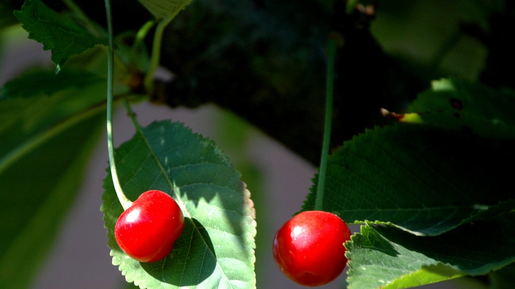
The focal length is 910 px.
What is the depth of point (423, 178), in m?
0.247
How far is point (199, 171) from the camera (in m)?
0.243
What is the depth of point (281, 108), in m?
0.315
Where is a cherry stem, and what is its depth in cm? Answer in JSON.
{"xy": [328, 121], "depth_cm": 24.2}
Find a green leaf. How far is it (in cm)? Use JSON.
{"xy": [205, 227], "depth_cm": 23.2}
